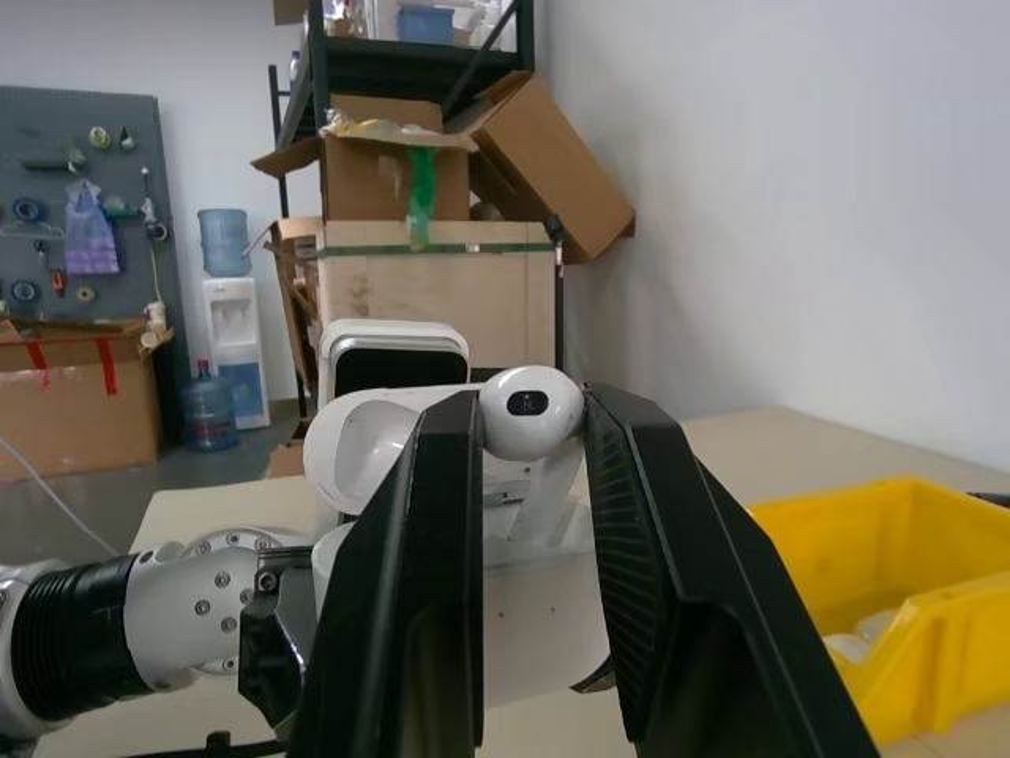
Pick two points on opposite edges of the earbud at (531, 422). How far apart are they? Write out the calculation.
True size ≈ 1.4 cm
Edge pixels: (531, 367), (531, 460)
Size in pixels = 460 − 367 = 93 px
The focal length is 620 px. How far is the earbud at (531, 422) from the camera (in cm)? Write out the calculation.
Depth = focal length × true size / size in pixels = 620 × 1.4 / 93 = 9.3 cm
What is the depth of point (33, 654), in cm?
23.7
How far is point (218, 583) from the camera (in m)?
0.246
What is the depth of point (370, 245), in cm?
97.2
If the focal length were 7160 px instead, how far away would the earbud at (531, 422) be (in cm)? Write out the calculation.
Depth = focal length × true size / size in pixels = 7160 × 1.4 / 93 = 107.8 cm
